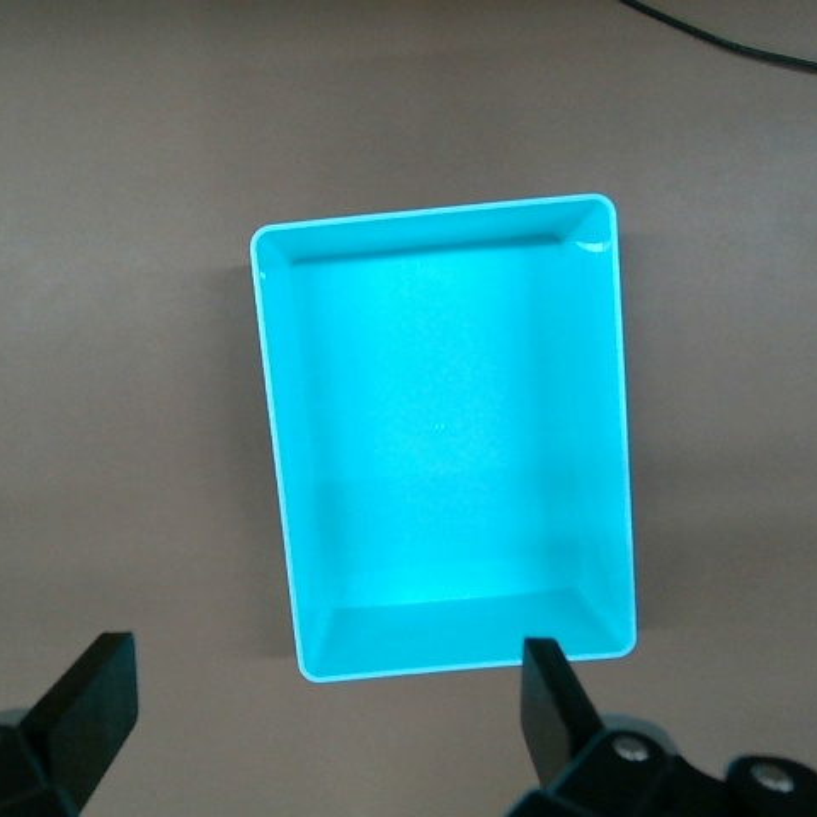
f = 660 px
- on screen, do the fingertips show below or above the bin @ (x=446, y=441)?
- Below.
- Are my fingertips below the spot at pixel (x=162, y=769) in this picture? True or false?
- False.
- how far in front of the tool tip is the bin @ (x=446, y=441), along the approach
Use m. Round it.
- About 0.33 m.
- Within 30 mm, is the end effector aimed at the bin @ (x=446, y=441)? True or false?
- False.
